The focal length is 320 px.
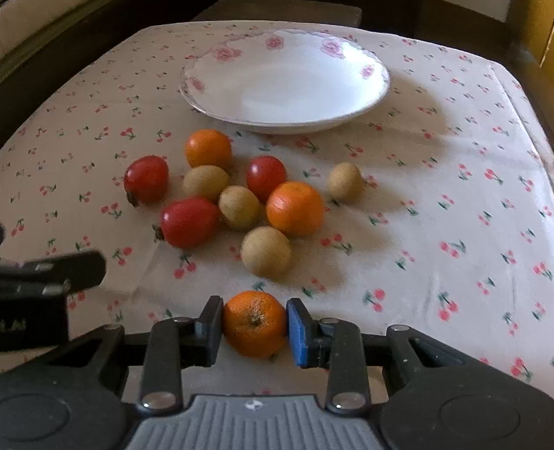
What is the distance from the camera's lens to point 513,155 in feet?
0.783

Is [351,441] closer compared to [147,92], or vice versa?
[351,441]

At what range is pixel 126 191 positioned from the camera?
208 millimetres

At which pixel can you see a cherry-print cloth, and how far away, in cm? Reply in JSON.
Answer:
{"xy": [445, 198], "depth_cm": 21.8}

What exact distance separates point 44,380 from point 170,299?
130mm

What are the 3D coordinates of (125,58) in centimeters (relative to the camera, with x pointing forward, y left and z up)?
(37.1, 20.6, 23.5)

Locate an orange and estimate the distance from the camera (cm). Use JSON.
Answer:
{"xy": [254, 323], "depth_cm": 13.0}

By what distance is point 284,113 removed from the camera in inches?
10.51

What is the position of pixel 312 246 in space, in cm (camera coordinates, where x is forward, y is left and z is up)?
(19.9, -2.2, -1.3)

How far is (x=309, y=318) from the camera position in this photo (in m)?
0.114

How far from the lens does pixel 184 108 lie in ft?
0.941

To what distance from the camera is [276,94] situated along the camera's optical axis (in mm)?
285

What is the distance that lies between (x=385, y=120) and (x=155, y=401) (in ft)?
0.911

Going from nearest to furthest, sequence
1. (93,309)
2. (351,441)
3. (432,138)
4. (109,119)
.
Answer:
(351,441) < (93,309) < (432,138) < (109,119)

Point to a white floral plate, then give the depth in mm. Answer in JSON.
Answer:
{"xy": [285, 80], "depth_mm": 298}

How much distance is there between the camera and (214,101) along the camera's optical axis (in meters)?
0.272

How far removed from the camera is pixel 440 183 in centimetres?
22.5

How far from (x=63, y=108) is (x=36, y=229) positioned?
0.596ft

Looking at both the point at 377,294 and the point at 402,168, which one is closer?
the point at 377,294

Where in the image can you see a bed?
(12,16)

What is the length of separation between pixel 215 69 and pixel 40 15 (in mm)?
288
